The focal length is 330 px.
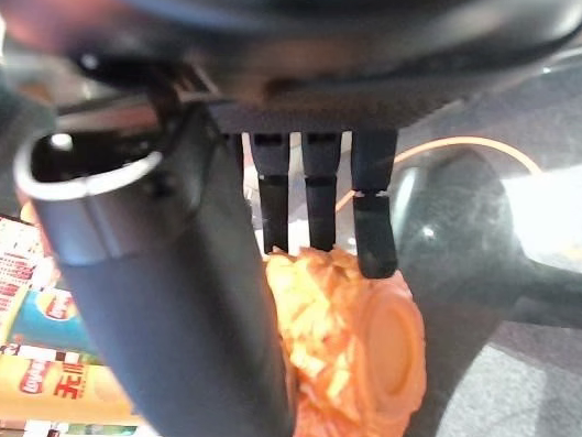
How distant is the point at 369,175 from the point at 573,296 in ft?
0.317

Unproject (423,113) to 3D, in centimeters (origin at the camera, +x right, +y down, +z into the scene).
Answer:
(2.8, -2.2, 7.1)

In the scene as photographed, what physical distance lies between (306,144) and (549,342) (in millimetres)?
128

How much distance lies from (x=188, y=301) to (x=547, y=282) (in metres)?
0.158

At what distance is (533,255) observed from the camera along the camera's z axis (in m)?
0.153

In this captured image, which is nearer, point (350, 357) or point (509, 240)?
point (350, 357)

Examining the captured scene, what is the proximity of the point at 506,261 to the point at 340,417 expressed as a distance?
111 mm

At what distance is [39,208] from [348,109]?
5.4 centimetres

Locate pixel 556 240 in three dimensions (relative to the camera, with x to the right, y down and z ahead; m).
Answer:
(0.117, 0.010, 0.147)

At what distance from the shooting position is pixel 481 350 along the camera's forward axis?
0.512 ft

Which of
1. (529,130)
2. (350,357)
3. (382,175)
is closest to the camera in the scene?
(350,357)

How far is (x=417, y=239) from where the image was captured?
21.2 centimetres

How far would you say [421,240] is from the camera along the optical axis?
0.687ft

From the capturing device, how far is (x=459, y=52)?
0.048 m

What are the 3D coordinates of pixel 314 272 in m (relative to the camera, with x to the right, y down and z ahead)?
(0.009, 0.021, 0.130)

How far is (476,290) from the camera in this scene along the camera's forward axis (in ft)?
0.551

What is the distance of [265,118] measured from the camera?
0.074m

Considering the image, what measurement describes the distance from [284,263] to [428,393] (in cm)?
10.7

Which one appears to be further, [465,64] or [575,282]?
[575,282]

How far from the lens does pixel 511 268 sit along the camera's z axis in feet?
0.519

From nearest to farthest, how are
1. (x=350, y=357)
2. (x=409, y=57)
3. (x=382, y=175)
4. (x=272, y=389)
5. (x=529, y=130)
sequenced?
(x=409, y=57) → (x=272, y=389) → (x=350, y=357) → (x=382, y=175) → (x=529, y=130)

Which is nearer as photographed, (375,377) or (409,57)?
(409,57)

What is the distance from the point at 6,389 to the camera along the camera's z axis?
0.317 meters
